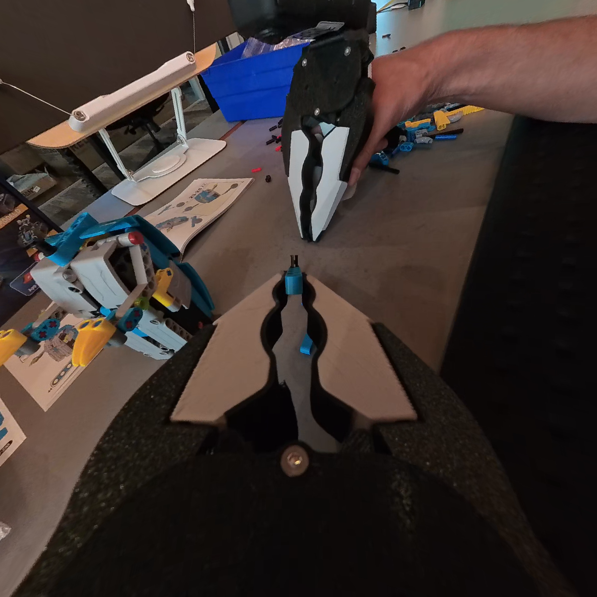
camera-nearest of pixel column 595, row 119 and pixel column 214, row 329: pixel column 214, row 329
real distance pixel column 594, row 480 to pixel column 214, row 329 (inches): 6.6
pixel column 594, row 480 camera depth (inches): 4.1
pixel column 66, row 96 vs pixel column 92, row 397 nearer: pixel column 92, row 397
